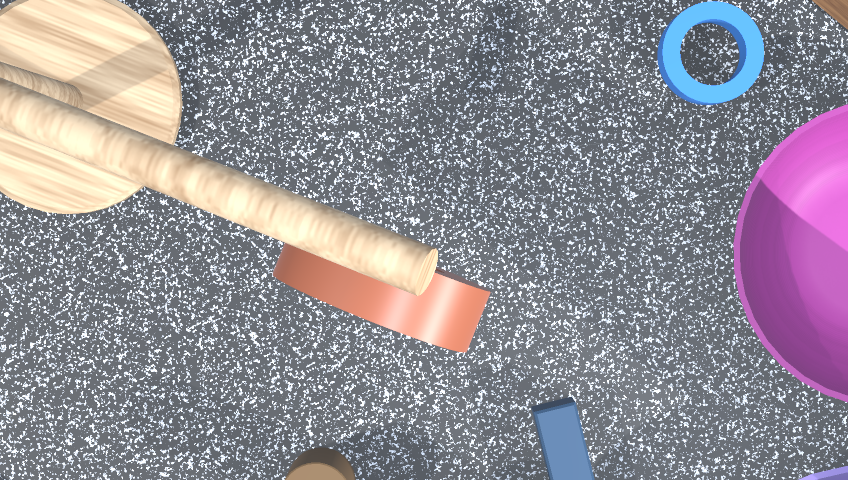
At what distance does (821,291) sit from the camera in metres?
0.875

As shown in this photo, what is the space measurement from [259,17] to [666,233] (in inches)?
8.93

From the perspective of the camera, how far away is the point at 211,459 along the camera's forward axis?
0.881 metres

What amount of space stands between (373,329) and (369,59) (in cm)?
13.3

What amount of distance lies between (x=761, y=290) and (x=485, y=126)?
0.156 m

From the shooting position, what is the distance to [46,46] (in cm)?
86.2

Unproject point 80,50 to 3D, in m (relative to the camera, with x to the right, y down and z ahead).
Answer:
(-0.166, -0.092, 0.862)

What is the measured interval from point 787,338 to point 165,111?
32.0 centimetres

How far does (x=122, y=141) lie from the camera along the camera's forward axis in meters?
0.492

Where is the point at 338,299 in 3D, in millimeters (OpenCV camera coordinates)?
(-24, 16, 492)

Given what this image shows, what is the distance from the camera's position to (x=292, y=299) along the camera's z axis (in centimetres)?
87.9

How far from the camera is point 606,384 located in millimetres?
880

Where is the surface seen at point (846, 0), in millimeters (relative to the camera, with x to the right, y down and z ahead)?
(415, -235, 1750)

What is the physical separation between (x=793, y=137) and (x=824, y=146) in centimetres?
2.7

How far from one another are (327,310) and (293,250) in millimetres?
375

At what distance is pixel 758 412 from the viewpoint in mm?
880

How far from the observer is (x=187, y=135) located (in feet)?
2.878

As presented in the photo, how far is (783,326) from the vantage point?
2.826 feet
